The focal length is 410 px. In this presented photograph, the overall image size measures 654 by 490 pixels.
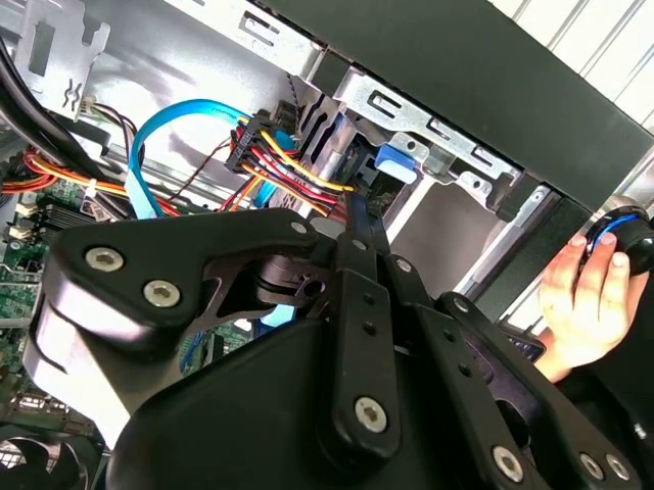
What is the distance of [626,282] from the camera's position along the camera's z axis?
0.36 metres

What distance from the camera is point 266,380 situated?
70 millimetres

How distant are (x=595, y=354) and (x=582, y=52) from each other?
0.30 m

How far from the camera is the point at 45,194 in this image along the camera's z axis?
28.8 cm

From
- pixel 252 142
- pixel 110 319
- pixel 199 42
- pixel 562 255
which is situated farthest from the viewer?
pixel 562 255

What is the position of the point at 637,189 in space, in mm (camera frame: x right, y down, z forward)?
(301, -52, 386)

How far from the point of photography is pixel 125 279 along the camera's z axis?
0.07 meters

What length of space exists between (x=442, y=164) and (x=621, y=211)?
0.30m

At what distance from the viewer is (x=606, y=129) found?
15.0 centimetres

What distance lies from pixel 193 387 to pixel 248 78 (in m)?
0.27

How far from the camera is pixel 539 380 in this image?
0.10m

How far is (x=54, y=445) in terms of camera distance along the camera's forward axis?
0.33 metres

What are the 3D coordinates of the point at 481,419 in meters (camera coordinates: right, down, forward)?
(0.028, 0.031, 0.071)

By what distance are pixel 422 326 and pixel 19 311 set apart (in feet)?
1.19

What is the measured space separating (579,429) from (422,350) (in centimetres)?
3.7

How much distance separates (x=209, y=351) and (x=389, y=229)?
0.21 metres

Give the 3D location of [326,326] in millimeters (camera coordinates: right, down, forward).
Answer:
(0, 18, 88)

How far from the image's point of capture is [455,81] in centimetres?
13.4

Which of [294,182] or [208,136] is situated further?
[208,136]

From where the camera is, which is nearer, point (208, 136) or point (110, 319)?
point (110, 319)

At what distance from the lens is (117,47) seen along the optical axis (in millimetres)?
264

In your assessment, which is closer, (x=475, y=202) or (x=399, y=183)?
(x=399, y=183)

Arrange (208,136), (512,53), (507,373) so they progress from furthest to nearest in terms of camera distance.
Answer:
(208,136)
(512,53)
(507,373)
